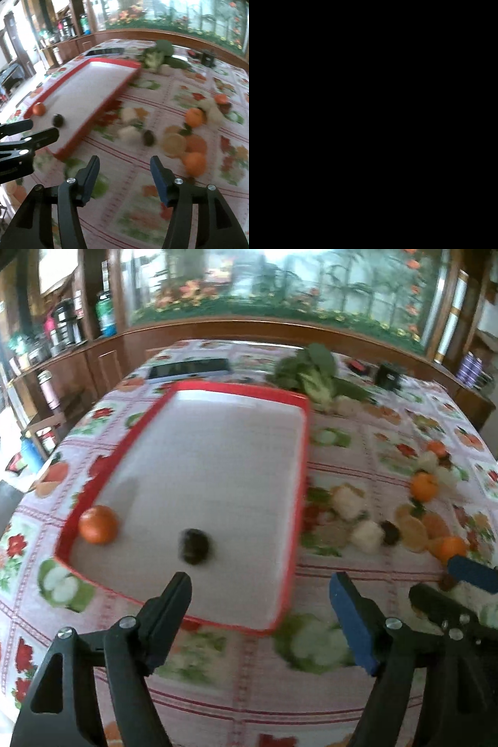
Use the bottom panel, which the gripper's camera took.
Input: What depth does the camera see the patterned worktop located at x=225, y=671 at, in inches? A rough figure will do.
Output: I'd estimate 5 inches.
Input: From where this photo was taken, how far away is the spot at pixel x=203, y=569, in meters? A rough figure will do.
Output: It's roughly 0.18 meters from the lens.
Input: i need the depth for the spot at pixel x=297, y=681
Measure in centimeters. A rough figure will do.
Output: 13 centimeters.
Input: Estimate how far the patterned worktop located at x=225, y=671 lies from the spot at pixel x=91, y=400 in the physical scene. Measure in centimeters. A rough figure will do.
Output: Around 159 centimeters.
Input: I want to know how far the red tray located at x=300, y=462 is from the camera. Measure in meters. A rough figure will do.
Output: Depth: 0.24 meters.
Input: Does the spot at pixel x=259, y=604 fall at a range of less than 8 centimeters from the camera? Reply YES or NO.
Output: NO
